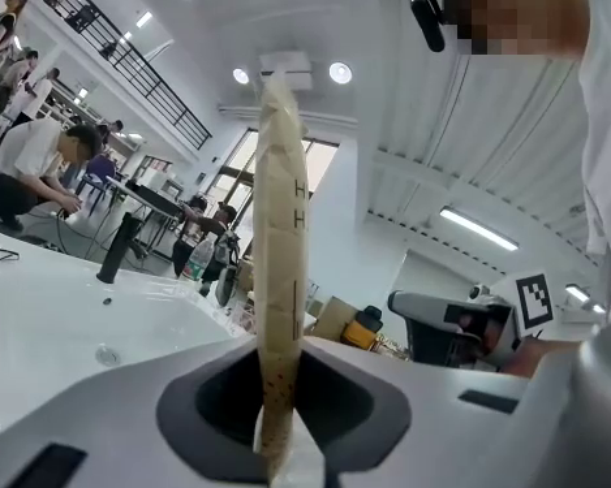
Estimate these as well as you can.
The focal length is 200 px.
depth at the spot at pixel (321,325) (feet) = 12.3
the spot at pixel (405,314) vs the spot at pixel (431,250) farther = spot at pixel (431,250)
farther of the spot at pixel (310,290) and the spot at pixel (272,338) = spot at pixel (310,290)
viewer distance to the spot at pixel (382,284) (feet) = 13.0
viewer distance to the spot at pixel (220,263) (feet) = 5.6
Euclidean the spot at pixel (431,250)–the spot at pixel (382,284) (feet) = 4.3
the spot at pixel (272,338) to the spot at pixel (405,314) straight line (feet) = 0.6
